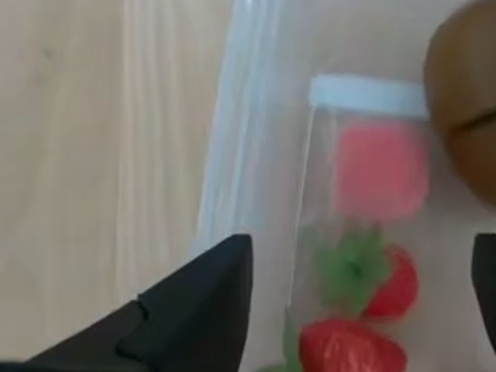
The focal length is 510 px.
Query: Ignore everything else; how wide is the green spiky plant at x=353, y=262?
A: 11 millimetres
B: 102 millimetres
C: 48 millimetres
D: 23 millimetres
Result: D
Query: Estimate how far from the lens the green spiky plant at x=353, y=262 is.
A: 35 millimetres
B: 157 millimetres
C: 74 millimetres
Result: B
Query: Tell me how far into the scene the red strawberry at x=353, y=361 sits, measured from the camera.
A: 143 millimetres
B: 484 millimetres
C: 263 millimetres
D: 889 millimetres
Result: A
